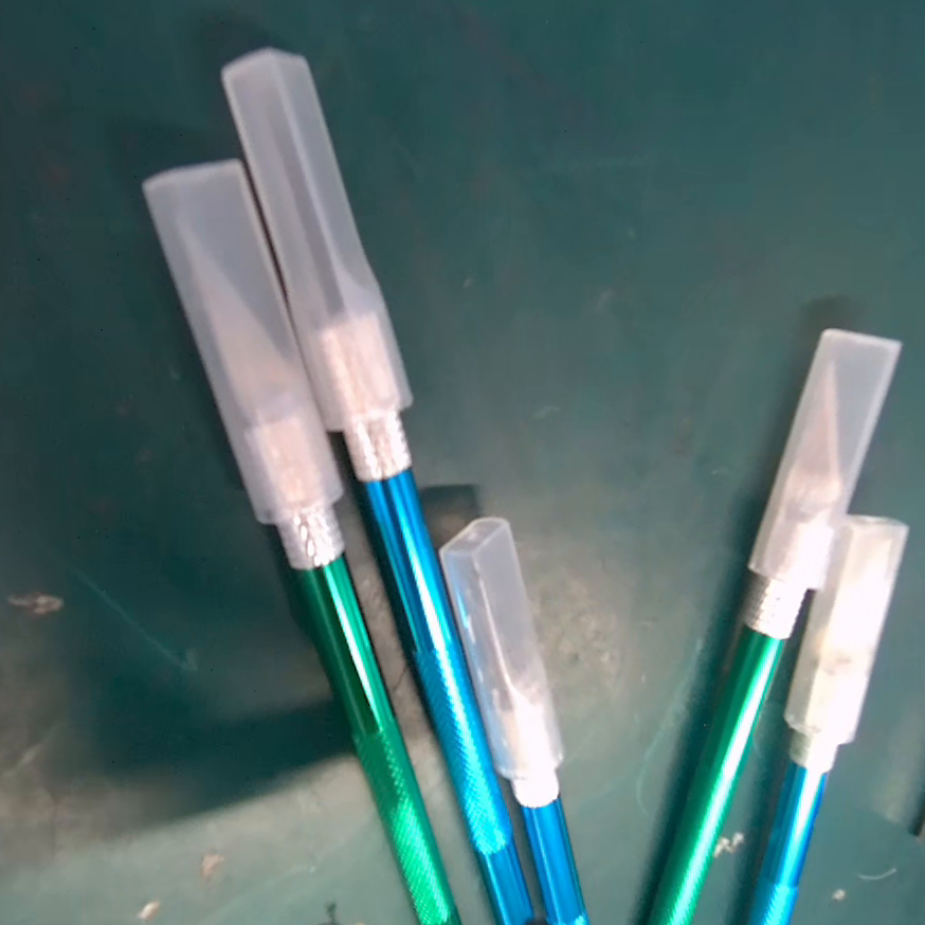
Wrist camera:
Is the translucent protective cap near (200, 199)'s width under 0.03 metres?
yes
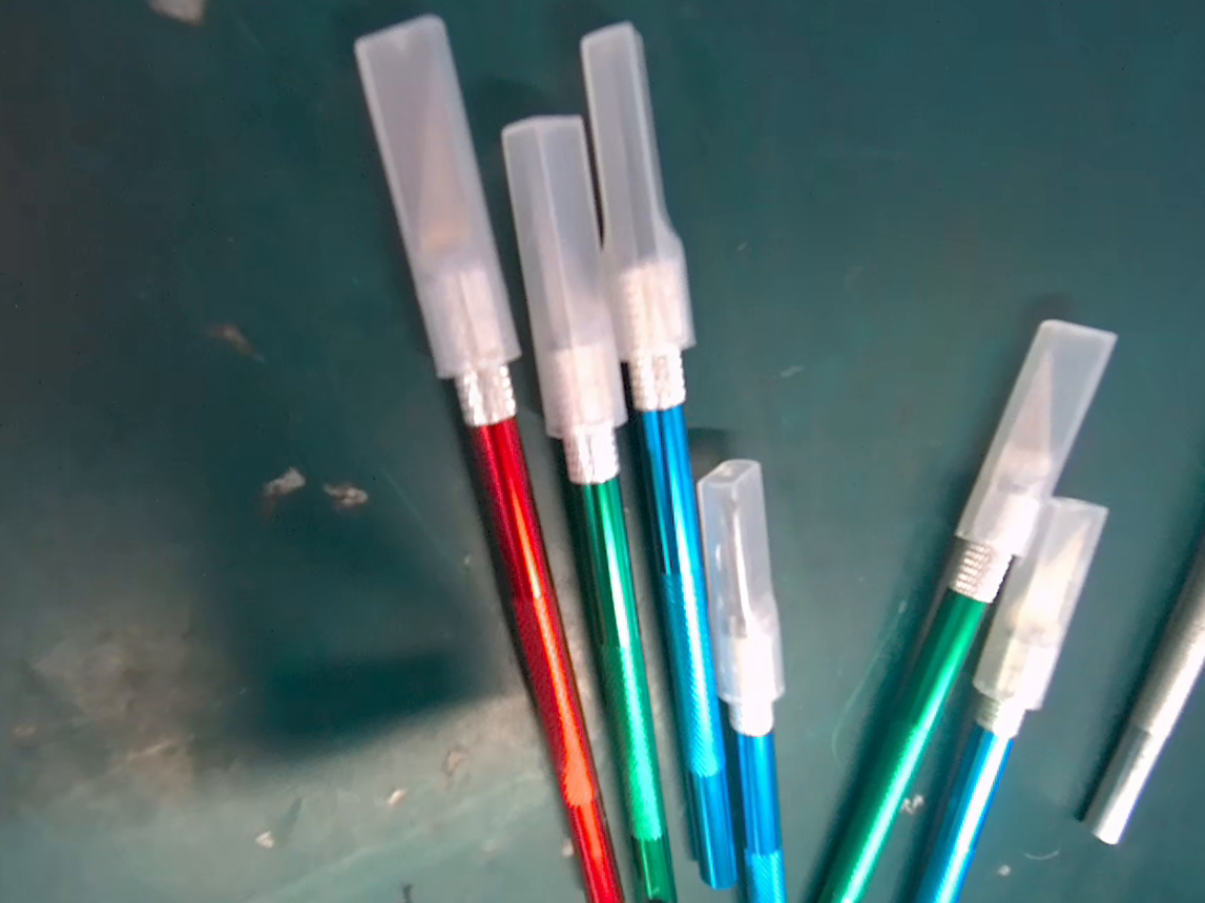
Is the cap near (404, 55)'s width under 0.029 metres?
yes
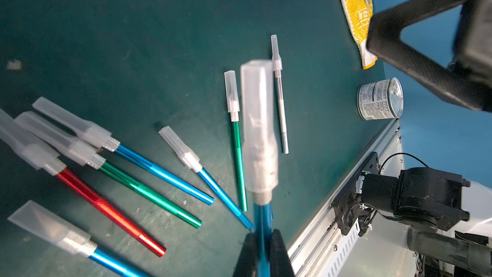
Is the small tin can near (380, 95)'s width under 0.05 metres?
no
